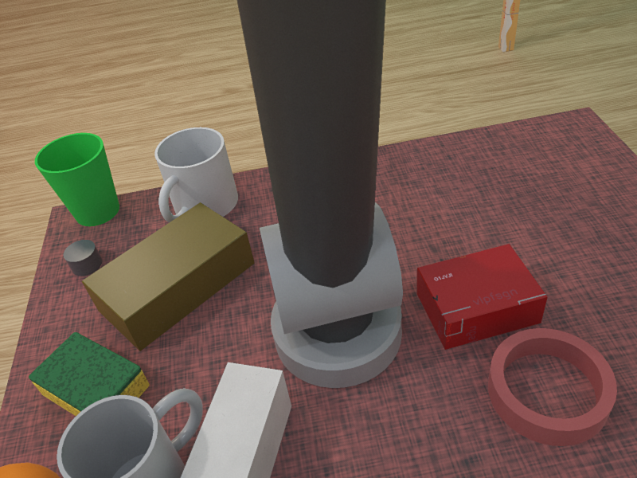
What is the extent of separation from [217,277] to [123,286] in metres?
0.093

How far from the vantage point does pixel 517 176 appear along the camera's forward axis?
70.1cm

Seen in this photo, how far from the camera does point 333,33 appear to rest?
25.8 centimetres

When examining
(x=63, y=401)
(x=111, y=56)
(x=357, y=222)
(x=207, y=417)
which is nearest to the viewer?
(x=357, y=222)

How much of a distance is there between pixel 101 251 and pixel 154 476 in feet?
1.116

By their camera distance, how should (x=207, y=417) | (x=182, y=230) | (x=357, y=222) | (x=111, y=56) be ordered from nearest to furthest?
(x=357, y=222) < (x=207, y=417) < (x=182, y=230) < (x=111, y=56)

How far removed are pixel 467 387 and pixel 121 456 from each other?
0.960 ft

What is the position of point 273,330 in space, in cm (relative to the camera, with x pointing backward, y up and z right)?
(-53.2, -8.2, -4.1)

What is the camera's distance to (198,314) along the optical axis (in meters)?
0.598

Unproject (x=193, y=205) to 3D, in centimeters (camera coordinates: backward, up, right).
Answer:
(-68.0, 3.9, -14.4)

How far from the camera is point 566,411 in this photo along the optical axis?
482 mm

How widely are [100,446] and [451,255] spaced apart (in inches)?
14.86

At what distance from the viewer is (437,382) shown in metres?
0.513

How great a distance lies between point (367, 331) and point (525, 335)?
0.136 meters

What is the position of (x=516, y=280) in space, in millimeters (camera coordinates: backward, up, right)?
(-537, -37, 180)

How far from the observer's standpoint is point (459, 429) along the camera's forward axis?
481 mm

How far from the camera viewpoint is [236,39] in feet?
8.060

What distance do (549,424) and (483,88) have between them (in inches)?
67.20

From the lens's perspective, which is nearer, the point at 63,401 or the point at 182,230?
the point at 63,401

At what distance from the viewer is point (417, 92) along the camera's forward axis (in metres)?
2.009

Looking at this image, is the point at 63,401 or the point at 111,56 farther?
the point at 111,56

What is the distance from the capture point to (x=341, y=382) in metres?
0.509
